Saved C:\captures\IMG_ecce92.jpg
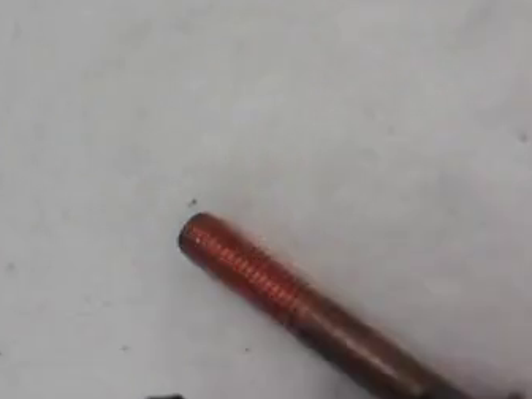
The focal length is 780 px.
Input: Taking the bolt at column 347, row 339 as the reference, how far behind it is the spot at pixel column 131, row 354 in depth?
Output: Approximately 24 millimetres
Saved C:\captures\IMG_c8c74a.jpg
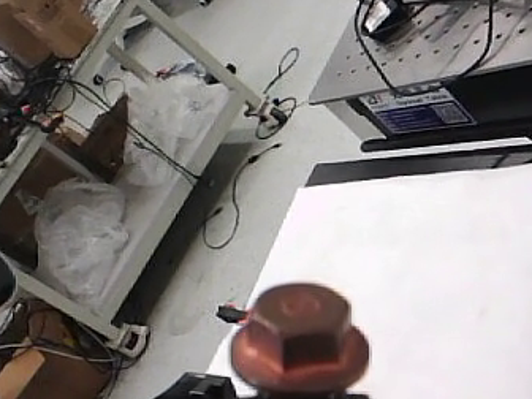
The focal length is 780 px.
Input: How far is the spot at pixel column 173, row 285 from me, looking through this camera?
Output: Approximately 2704 millimetres
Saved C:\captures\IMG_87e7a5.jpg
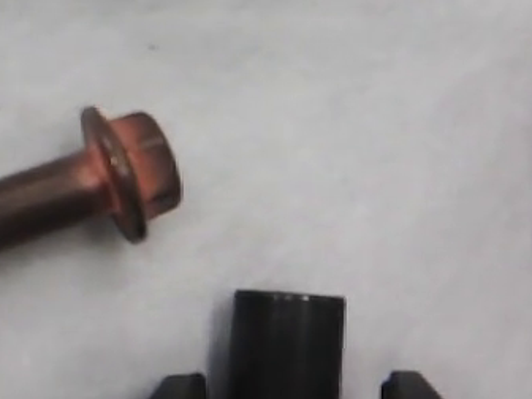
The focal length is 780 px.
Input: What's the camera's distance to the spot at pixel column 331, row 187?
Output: Approximately 137 millimetres
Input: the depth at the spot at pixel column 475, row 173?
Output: Approximately 149 millimetres
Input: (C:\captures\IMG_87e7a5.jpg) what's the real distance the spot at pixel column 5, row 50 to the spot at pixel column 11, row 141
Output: Approximately 14 millimetres
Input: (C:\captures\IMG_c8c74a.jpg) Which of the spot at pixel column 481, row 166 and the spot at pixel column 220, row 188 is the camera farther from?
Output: The spot at pixel column 220, row 188
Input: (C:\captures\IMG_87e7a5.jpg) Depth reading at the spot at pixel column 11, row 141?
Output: Approximately 118 millimetres
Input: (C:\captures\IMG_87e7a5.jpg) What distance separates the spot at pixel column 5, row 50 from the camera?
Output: Approximately 118 millimetres
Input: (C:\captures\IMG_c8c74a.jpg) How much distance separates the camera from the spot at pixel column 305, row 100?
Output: Approximately 2784 millimetres
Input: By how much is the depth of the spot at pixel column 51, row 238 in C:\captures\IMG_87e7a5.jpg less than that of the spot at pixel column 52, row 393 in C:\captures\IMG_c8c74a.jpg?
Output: 2396 millimetres
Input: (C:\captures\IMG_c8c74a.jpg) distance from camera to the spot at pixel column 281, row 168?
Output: Approximately 2631 millimetres
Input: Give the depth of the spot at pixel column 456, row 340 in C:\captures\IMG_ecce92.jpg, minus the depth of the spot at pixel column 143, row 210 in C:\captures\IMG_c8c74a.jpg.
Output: -2638 millimetres
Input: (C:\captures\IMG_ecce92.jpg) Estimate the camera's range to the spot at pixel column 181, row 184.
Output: Approximately 152 millimetres
